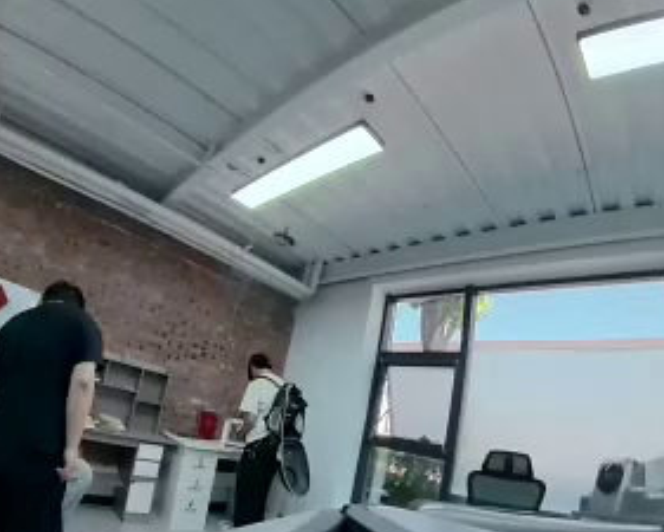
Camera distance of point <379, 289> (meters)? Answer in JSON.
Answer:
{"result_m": 3.64}
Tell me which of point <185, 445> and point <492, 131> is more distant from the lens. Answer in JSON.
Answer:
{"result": "point <185, 445>"}
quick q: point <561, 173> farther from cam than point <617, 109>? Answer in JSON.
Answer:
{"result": true}
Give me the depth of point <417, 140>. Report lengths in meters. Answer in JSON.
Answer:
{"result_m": 2.19}
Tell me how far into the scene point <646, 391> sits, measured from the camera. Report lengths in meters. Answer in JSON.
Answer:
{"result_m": 1.94}
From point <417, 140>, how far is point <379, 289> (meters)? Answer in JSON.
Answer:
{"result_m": 1.78}
